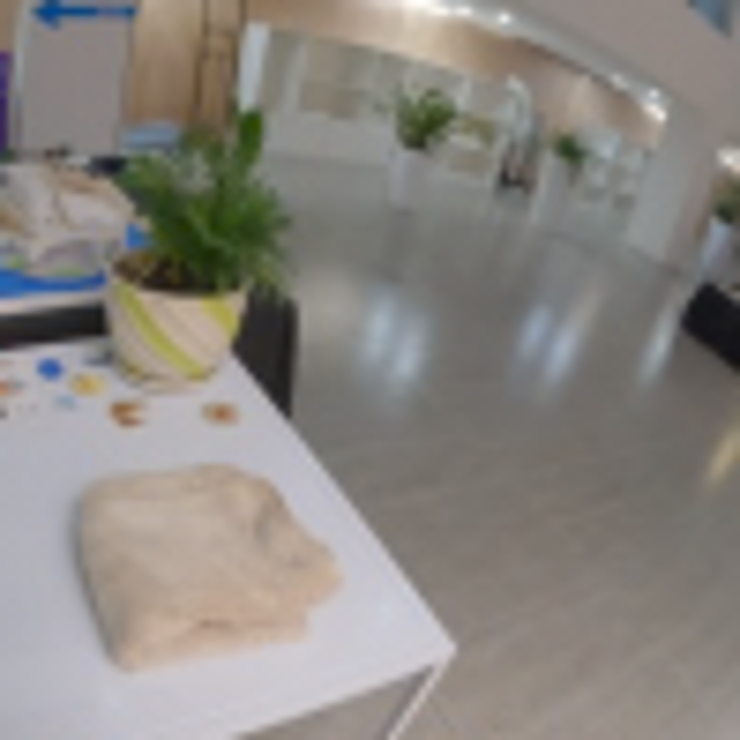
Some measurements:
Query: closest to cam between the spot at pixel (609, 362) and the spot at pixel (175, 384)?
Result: spot at pixel (175, 384)
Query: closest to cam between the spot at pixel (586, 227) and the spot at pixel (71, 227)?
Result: spot at pixel (71, 227)
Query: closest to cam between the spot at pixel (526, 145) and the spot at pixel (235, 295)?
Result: spot at pixel (235, 295)
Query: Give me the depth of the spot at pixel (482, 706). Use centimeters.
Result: 148
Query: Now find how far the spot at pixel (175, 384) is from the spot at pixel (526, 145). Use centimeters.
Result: 723
